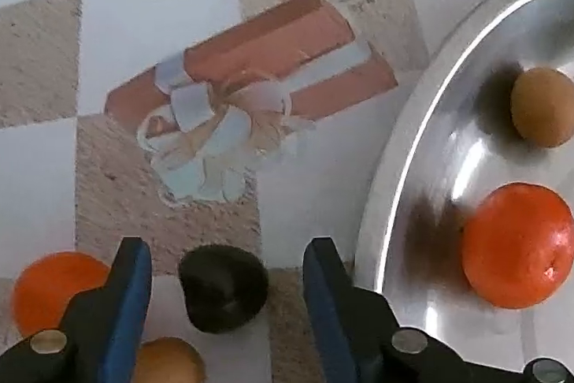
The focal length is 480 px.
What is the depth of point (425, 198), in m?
0.130
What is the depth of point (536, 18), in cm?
13.3
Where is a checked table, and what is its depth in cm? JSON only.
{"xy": [162, 27], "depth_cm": 18.7}
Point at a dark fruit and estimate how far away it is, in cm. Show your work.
Pixel: (225, 288)
Edge pixels: (215, 244), (235, 329)
Apparent span = √((235 - 215)² + (329 - 244)²) = 87 px
Actual span ≈ 2.6 cm
Depth = focal length · actual span / apparent span = 480 · 2.6 / 87 = 14.3 cm
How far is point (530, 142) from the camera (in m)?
0.139
